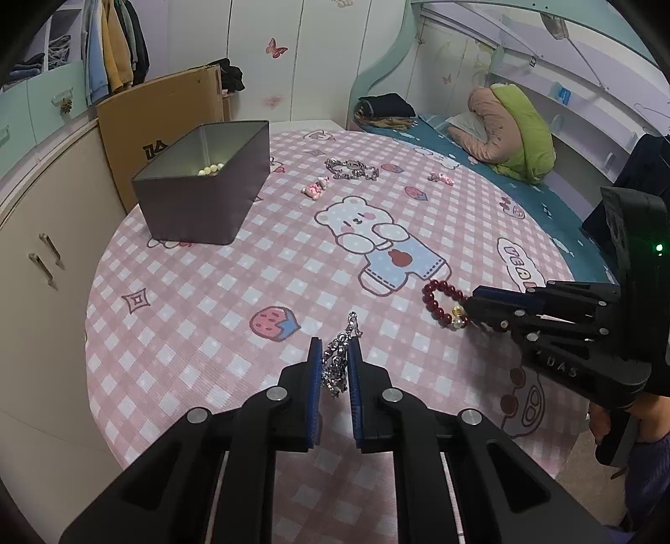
Question: How much farther from the viewer is the spot at pixel (515, 348) than the spot at pixel (341, 417)? [metres] Just the number.
Answer: 0.037

Question: Given the dark grey rectangular box at (201, 201) and the spot at pixel (327, 144), return the one closer to the camera.
Answer: dark grey rectangular box at (201, 201)

Question: how much further back is the spot at pixel (215, 174) compared to the spot at pixel (391, 430)
[metres] Just the number.
Answer: 0.094

Question: Is the spot at pixel (134, 246) further away from the camera than the spot at pixel (215, 411)?
Answer: yes

Question: Estimate how far the dark grey rectangular box at (201, 201) lies from the spot at pixel (391, 430) in the physical scene. [metres] Just the number.
Answer: 0.191

